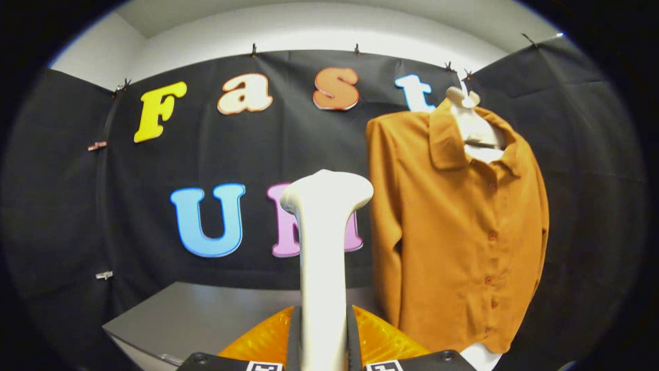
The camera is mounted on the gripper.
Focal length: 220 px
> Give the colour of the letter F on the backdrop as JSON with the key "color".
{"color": "yellow"}
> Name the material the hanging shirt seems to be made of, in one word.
Fabric
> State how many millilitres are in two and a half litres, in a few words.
2,500 millilitres
> Are the camera and the white mannequin torso seen at column 474, row 127 more than 0.1 meters apart?
yes
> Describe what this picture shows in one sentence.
A gripper is in front of a white T-shaped object, with a brown-orange shirt hanging on the right and colourful letters on a black backdrop.
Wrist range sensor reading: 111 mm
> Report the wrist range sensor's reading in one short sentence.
The wrist range sensor reads 111 mm.
> Which of the grey table seen at column 191, row 318 or the white garment steamer seen at column 325, row 257 is the shorter distance from the camera?
the white garment steamer
